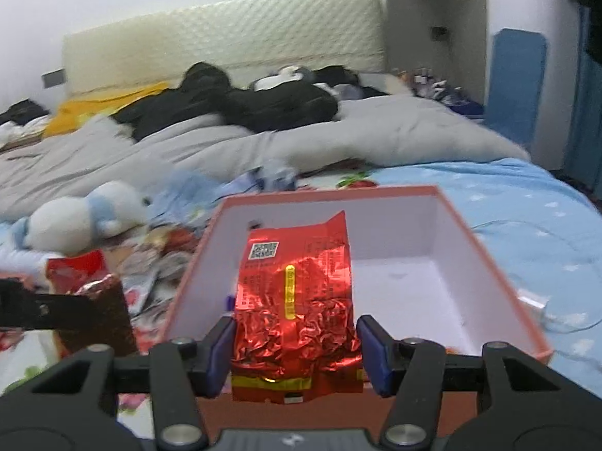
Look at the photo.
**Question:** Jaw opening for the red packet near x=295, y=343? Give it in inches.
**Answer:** About 1.8 in across.

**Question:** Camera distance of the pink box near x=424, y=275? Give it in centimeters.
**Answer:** About 53.3 cm.

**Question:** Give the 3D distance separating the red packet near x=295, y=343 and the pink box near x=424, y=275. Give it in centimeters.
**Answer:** They're about 44.0 cm apart.

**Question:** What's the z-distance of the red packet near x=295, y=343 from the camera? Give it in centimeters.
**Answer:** 13.6 cm.

